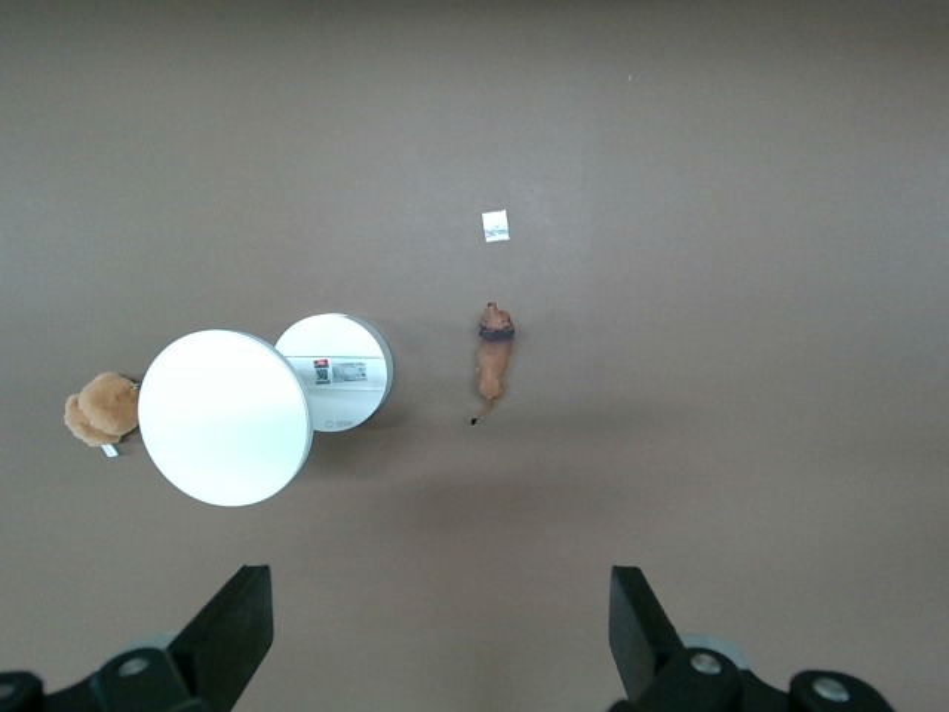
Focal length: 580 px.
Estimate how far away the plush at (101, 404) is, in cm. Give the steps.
Real span ≈ 5.8 cm
Edge pixels: (87, 385), (123, 433)
Apparent span = sqrt((123 - 87)^2 + (433 - 385)^2) = 60 px
Depth = focal length * real span / apparent span = 580 * 5.8 / 60 = 56.1 cm
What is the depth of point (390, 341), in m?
0.60
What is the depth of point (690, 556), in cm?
61.6
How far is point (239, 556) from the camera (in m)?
0.63
